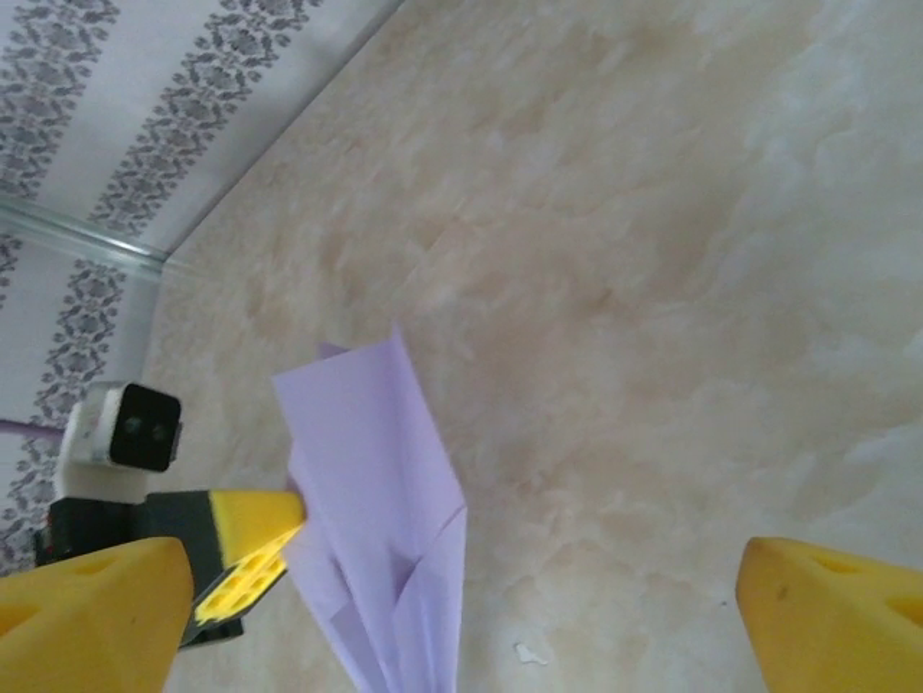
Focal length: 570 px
How much approach distance remains between the fingertips and the lavender paper plane?
[A] 5 cm
[B] 1 cm
[C] 10 cm
[D] 2 cm
Answer:
[C]
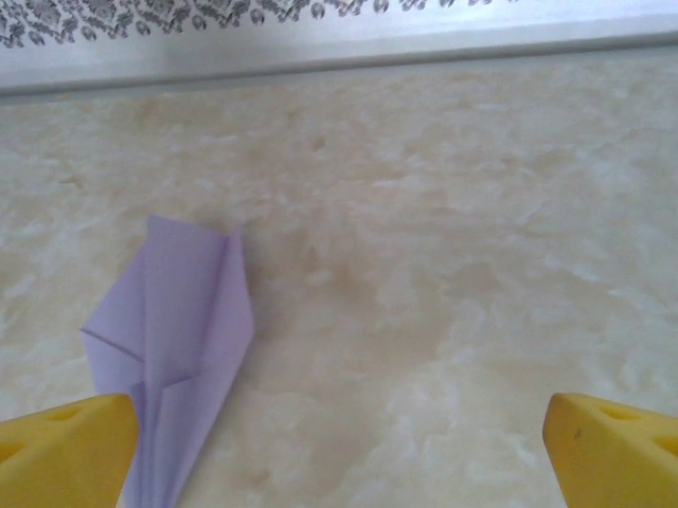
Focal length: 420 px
How much approach distance remains between the fingertips and the lavender paper plane?
[A] 14 cm
[B] 9 cm
Answer:
[A]
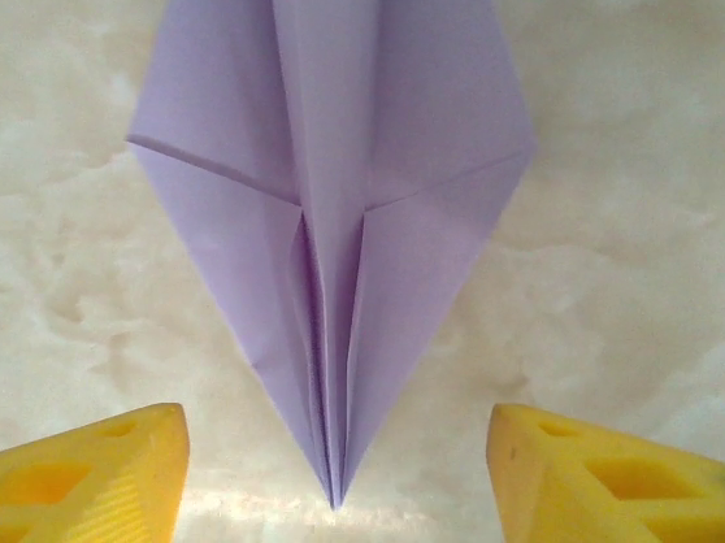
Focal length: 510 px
How much approach distance remains between the fingertips and the lavender paper plane?
[A] 14 cm
[B] 24 cm
[C] 8 cm
[D] 42 cm
Answer:
[C]
